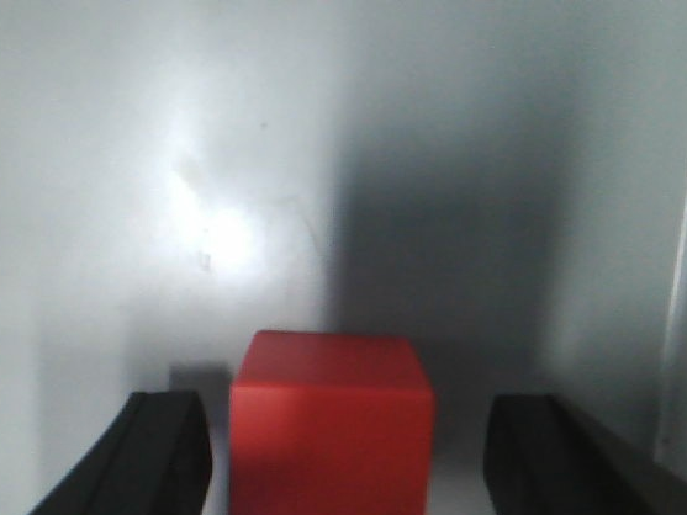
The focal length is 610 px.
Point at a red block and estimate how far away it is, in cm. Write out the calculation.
Location: (332, 409)
Edge pixels: (231, 450), (430, 456)
Apparent size = sqrt((430 - 231)**2 + (456 - 450)**2) = 199 px
Physical size ~ 3.7 cm
Depth = focal length * physical size / apparent size = 610 * 3.7 / 199 = 11.3 cm
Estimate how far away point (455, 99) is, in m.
0.137
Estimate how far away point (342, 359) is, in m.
0.129
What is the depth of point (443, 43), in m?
0.135
